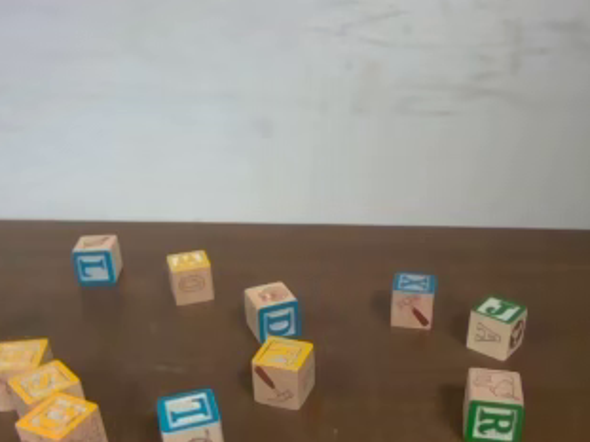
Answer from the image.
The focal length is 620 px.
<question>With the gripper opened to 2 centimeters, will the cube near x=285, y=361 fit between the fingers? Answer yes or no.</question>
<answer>no</answer>
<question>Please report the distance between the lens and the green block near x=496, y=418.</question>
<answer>roughly 34.2 centimeters</answer>
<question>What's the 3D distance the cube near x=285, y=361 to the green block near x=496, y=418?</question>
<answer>roughly 12.5 centimeters</answer>
